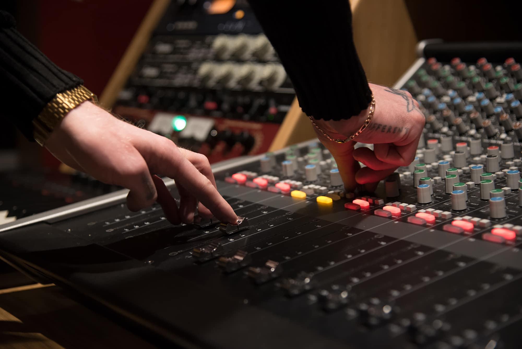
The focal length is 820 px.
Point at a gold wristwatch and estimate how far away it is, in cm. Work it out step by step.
Location: (59, 110)
Opposite edges: (33, 134), (85, 87)
Size in the image = sqrt((85 - 33)^2 + (134 - 87)^2) = 70 px
Real size ≈ 6.3 cm
Distance from the camera = focal length * real size / size in the image = 820 * 6.3 / 70 = 73.8 cm
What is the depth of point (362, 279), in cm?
64.1
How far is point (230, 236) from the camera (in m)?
0.774
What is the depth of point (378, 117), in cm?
76.9
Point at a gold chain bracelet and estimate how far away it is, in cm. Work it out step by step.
Location: (356, 133)
Opposite edges: (324, 136), (374, 110)
Size in the image = sqrt((374 - 324)^2 + (136 - 110)^2) = 56 px
Real size ≈ 5.3 cm
Distance from the camera = focal length * real size / size in the image = 820 * 5.3 / 56 = 77.6 cm
